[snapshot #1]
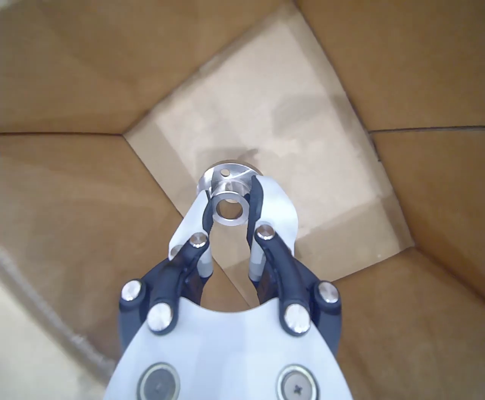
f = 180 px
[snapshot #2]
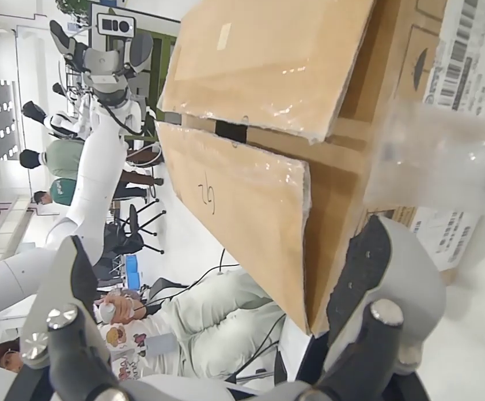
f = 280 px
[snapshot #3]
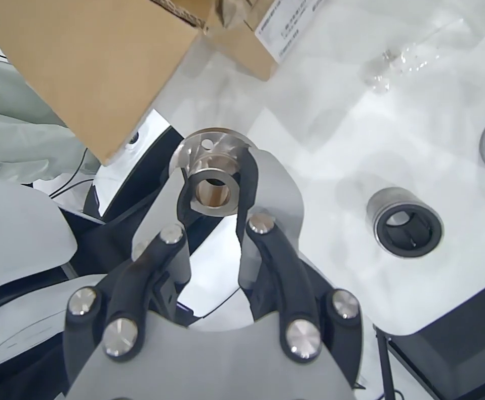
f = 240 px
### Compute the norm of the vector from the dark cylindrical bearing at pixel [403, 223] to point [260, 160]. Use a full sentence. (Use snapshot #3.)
Measured point to point, the dark cylindrical bearing at pixel [403, 223] and point [260, 160] are 8.1 inches apart.

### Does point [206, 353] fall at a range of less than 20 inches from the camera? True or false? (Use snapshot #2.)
False

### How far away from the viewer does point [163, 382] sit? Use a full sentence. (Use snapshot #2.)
The z-distance from the camera to point [163, 382] is 16.5 inches.

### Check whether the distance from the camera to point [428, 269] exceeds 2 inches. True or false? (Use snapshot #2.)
True

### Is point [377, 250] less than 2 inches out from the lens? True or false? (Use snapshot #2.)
False

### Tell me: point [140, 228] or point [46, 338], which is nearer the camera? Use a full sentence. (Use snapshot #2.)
Between point [46, 338] and point [140, 228], the nearer to the camera turns out to be point [46, 338].

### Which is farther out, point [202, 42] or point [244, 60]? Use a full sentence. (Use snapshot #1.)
Given point [202, 42] and point [244, 60], the farther one from the lens is point [244, 60].

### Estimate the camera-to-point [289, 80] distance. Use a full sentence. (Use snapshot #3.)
Point [289, 80] has a depth from the camera of 11.3 inches.

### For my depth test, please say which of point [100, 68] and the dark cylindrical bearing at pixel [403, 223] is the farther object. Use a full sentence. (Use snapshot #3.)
Between the dark cylindrical bearing at pixel [403, 223] and point [100, 68], the one that lies farther from the camera is the dark cylindrical bearing at pixel [403, 223].

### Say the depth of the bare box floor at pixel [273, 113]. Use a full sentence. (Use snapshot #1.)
Along the camera's viewing axis, the bare box floor at pixel [273, 113] is 7.0 inches out.

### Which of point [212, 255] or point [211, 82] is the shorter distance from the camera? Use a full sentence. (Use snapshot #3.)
Measured from the camera, the closer of point [212, 255] and point [211, 82] is point [211, 82].

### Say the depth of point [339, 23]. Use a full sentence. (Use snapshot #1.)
Along the camera's viewing axis, point [339, 23] is 4.6 inches out.

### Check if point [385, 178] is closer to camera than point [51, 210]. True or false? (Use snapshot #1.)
False

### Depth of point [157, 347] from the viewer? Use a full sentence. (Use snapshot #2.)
The distance between the lens and point [157, 347] is 37.6 inches.

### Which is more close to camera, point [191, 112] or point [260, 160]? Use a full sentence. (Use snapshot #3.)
Of point [191, 112] and point [260, 160], the camera is closer to point [260, 160].

